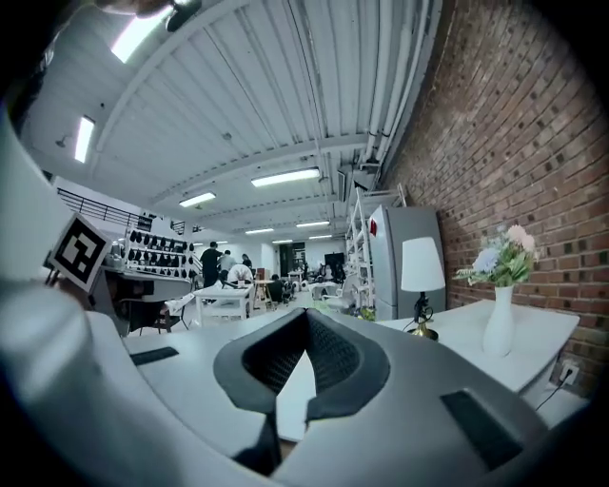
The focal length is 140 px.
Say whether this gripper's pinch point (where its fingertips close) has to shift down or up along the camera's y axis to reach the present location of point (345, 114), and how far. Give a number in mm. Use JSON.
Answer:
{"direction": "up", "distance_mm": 1731}

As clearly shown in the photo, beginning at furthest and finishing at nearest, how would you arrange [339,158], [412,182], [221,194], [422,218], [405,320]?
[221,194] > [339,158] > [412,182] > [422,218] > [405,320]

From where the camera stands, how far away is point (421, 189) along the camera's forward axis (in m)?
1.297

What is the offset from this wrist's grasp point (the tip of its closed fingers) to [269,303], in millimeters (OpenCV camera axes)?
(-865, 1616, 3299)

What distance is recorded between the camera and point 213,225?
4.793 meters

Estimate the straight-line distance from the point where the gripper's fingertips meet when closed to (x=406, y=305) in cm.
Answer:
130.8

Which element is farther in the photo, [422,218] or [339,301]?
[339,301]

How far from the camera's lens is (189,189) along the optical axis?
9.012 feet

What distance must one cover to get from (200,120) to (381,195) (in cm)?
271.7

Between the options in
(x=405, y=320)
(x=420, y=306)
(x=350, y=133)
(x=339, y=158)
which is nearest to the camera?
(x=420, y=306)

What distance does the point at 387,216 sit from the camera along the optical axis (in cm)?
112.3

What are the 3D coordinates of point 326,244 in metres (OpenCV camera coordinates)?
(0.788, 0.239, 4.964)

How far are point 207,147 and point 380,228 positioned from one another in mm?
2804

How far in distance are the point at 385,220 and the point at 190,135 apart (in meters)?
2.845

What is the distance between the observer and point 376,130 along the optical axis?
53.80 inches

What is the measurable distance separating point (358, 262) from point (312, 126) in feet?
7.502

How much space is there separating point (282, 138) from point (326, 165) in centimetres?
104.8

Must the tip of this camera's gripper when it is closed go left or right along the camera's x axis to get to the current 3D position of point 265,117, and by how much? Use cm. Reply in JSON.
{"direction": "left", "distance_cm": 50.9}

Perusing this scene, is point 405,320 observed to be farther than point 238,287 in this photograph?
No

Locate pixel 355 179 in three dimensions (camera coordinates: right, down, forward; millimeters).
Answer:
(980, -1127, 2564)

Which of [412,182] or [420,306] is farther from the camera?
[412,182]

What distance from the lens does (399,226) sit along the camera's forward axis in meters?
1.090

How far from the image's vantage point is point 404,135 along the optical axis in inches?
52.97

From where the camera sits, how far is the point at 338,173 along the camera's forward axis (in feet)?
8.371

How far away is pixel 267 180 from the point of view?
2434 millimetres

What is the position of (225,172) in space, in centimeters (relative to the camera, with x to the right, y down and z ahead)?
(-147.0, -123.1, 238.1)

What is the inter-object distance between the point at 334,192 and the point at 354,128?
205.1cm
